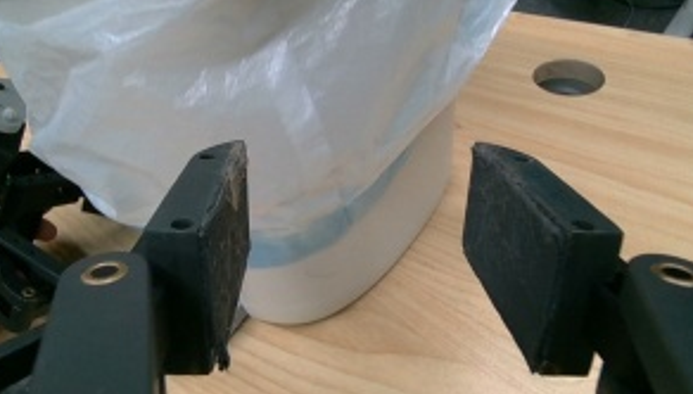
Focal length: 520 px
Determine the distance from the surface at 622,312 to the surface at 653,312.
~0.7cm
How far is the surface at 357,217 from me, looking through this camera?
~22.5cm
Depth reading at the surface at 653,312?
~6.5cm
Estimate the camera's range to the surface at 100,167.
~17.1cm
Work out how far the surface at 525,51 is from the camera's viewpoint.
~41.9cm
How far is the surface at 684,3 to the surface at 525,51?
~143.5cm
